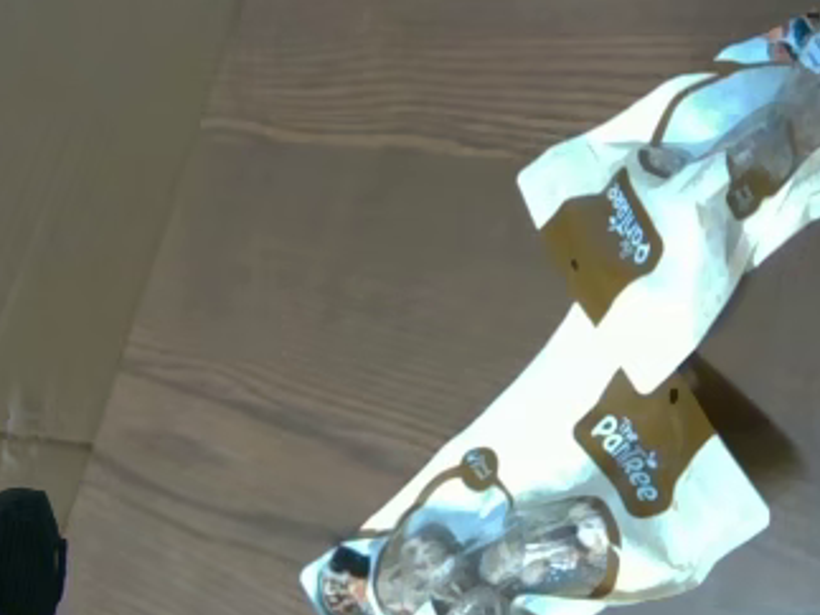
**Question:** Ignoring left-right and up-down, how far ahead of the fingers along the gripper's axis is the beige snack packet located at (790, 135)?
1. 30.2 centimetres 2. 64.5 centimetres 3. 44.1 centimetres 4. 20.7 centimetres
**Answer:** 1

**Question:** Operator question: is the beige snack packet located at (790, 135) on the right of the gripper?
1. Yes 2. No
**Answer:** 1

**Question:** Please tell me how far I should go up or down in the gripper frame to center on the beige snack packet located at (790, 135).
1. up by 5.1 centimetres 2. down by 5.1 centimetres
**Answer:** 2

